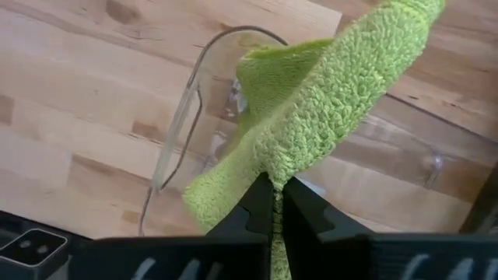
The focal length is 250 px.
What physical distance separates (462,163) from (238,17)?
0.274m

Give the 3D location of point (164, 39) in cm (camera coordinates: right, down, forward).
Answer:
(-8.8, -10.0, 24.7)

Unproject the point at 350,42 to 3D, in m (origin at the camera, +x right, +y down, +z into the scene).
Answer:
(0.037, -0.038, 0.098)

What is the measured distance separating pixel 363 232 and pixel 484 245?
0.089ft

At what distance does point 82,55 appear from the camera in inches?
9.94

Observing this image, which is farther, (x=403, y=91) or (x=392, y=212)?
(x=392, y=212)

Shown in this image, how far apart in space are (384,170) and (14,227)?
0.417 m

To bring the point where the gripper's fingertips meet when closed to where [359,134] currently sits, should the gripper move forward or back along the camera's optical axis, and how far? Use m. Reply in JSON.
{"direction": "forward", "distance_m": 0.150}

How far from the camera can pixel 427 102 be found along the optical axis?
250 millimetres

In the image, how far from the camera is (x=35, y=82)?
0.259m

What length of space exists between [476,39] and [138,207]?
38.6 centimetres

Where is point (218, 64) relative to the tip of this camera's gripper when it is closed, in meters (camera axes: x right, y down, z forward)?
(-0.046, -0.094, 0.141)

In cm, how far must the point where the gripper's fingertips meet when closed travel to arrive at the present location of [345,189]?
18.8

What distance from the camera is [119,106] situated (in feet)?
0.859

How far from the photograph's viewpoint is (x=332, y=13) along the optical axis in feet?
0.779

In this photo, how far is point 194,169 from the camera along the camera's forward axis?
10.73 inches

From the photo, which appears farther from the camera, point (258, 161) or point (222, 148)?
point (222, 148)

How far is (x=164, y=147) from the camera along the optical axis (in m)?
0.269

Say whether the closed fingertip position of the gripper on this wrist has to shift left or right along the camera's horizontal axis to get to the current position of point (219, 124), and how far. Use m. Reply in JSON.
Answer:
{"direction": "left", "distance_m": 0.046}

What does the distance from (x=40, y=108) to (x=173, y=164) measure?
0.498 feet

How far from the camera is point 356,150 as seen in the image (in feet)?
0.862

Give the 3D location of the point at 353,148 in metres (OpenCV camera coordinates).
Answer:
(0.103, 0.008, 0.262)

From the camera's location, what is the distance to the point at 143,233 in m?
0.290

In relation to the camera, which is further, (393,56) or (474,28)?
(474,28)
